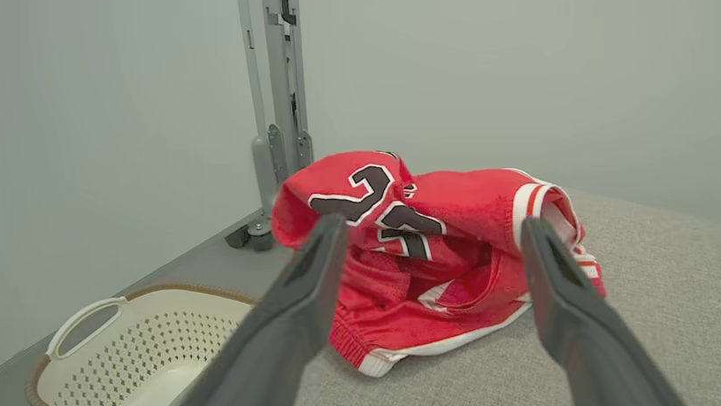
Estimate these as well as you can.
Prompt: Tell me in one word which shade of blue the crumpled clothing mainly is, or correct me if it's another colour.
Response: Red

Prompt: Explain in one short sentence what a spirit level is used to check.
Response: A spirit level checks whether a surface is perfectly horizontal or vertical.

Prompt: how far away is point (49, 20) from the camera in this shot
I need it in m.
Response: Approx. 0.601 m

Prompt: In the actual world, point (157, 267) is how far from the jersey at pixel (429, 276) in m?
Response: Approx. 0.689 m

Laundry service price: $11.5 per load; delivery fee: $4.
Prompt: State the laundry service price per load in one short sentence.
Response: The laundry service costs $11.5 per load.

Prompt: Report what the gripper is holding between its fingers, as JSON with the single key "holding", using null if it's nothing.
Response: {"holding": null}

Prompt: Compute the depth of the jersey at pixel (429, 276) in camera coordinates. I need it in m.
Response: Approx. 0.295 m

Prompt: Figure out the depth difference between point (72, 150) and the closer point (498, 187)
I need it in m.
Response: Approx. 0.407 m

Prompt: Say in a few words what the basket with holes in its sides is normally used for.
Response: Holding laundry or household items

